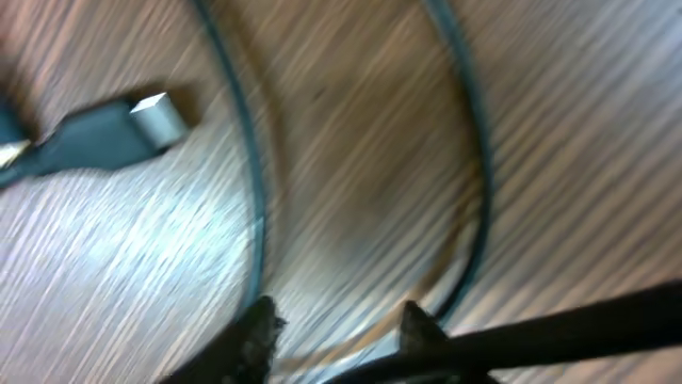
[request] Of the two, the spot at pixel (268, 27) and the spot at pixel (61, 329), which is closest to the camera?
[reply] the spot at pixel (268, 27)
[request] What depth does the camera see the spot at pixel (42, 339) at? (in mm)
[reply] 132 mm
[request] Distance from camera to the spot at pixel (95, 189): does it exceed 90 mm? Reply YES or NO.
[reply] YES
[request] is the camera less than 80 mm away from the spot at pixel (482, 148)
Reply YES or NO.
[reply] NO
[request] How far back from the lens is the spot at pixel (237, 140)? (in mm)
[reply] 114 mm
